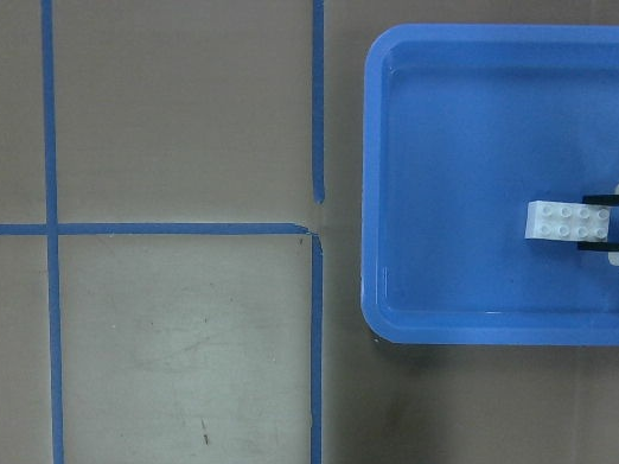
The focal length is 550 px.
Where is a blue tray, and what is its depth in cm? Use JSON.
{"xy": [490, 119], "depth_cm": 48.6}
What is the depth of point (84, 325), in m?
0.51
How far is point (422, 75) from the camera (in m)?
0.48
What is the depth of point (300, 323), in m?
0.50
